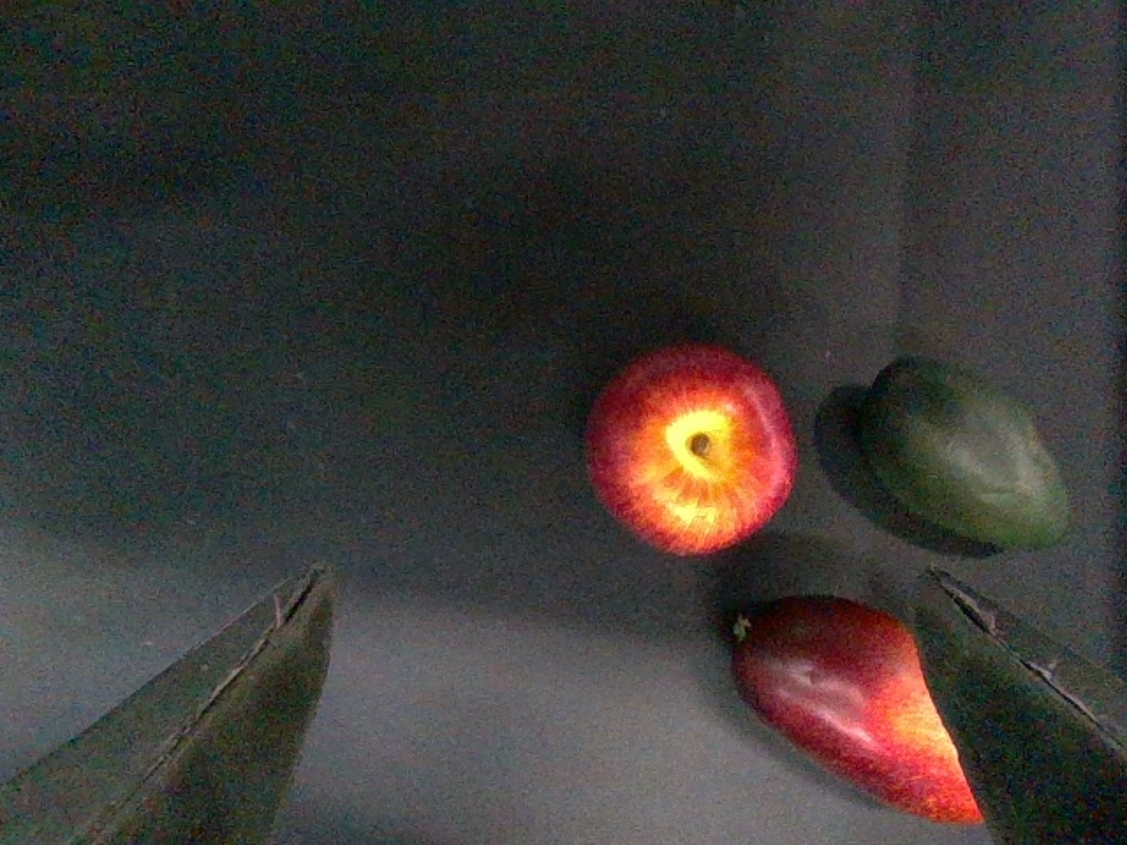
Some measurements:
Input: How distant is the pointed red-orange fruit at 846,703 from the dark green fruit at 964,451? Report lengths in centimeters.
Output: Around 11 centimeters
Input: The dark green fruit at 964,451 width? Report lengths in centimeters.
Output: Around 6 centimeters
